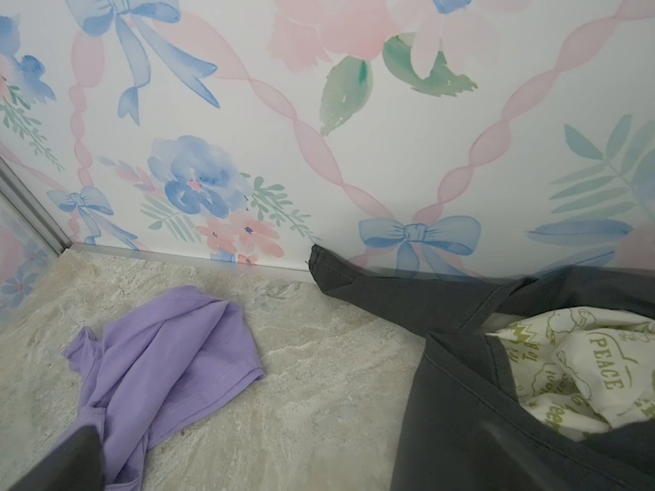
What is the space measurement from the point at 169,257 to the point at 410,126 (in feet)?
1.531

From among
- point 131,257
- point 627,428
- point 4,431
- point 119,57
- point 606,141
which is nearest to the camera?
point 627,428

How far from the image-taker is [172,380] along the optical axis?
1.505 ft

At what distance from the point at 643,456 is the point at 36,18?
68.9cm

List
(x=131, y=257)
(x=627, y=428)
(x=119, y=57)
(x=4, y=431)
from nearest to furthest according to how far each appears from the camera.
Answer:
(x=627, y=428)
(x=119, y=57)
(x=4, y=431)
(x=131, y=257)

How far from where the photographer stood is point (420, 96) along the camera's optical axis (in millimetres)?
372

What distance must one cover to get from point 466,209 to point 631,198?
143 millimetres

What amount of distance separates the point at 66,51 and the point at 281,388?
0.461m

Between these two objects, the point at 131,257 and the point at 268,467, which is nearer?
the point at 268,467

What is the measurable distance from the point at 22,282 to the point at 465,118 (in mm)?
803

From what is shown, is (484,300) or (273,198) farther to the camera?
(273,198)

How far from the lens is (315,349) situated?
1.644 ft

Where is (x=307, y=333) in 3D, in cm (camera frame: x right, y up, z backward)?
(-3.0, -10.8, -51.7)

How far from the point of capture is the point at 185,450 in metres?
0.445

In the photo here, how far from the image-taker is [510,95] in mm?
354

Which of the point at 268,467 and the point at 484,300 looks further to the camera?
the point at 484,300

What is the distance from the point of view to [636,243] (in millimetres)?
430

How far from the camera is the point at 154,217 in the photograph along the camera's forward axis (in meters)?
0.616

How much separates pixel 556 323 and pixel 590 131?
0.180 metres

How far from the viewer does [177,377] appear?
1.527 feet

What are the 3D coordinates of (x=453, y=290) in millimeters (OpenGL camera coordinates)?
(144, -49, -474)

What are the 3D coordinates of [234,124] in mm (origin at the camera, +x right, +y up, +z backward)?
(-112, 135, -446)

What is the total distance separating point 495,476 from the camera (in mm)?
91
